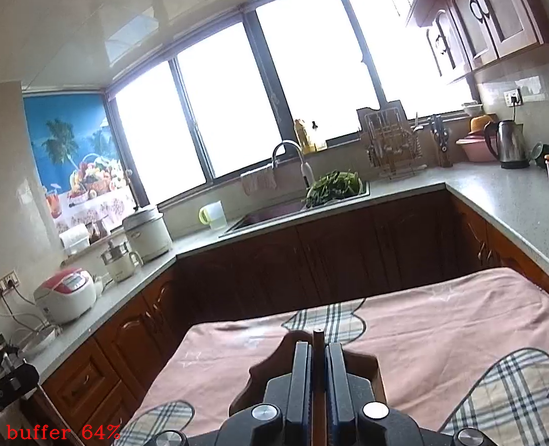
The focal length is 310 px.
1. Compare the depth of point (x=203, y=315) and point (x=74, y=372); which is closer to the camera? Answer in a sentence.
For point (x=203, y=315) versus point (x=74, y=372), closer to the camera is point (x=74, y=372).
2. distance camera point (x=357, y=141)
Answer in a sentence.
From the viewpoint of this photo, point (x=357, y=141) is 5.9 feet away.
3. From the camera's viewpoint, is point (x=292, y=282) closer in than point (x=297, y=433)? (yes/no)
No.
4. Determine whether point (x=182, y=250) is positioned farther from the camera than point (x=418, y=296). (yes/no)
Yes.
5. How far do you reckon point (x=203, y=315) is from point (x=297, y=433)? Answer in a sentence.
Point (x=203, y=315) and point (x=297, y=433) sit about 5.9 feet from each other.
